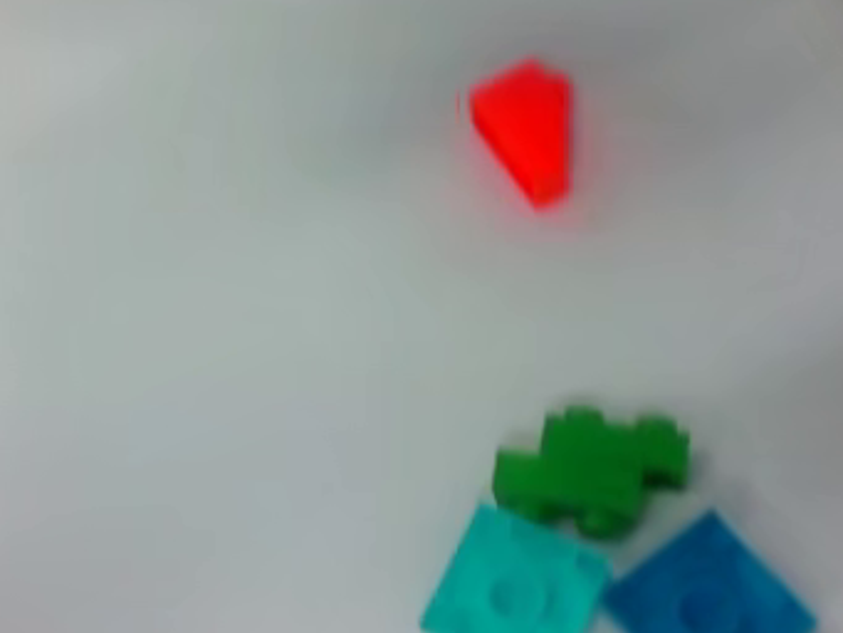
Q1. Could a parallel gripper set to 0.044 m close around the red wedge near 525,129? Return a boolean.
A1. True

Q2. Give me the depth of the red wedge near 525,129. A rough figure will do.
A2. Somewhere near 36 cm.

